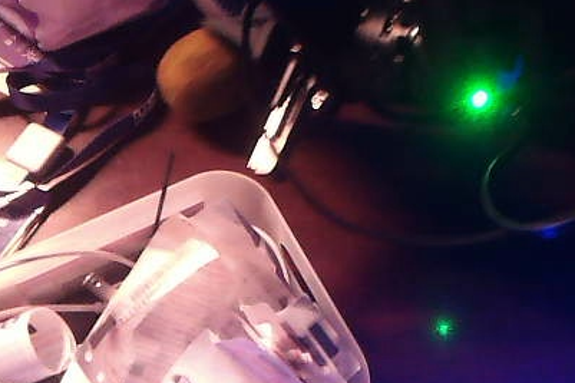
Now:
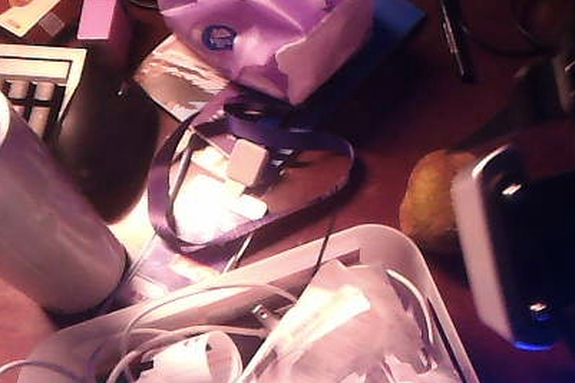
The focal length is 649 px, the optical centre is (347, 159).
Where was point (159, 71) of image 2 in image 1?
out of view
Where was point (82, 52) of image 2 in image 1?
out of view
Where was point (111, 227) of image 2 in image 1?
out of view
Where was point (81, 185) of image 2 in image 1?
out of view
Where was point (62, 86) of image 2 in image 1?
out of view
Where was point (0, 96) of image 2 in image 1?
out of view
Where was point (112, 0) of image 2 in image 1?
out of view
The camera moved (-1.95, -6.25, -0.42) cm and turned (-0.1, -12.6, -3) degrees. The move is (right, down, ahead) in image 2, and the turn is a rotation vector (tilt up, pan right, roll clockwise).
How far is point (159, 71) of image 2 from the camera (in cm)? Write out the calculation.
In image 1: out of view, so can't triangulate
Depth ≈ 51.2 cm
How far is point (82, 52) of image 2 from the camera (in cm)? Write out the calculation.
In image 1: out of view, so can't triangulate
Depth ≈ 49.2 cm
